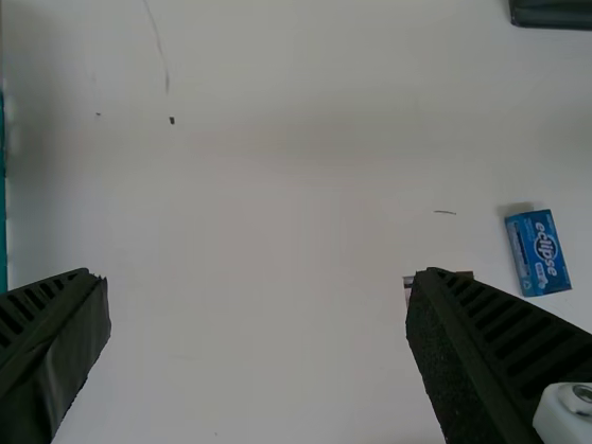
1. Looking at the picture, what's the actual width of the small blue box at (533,234)?
Something like 4.1 cm.
2. How long is the small blue box at (533,234) at its longest point?
About 7.4 cm.
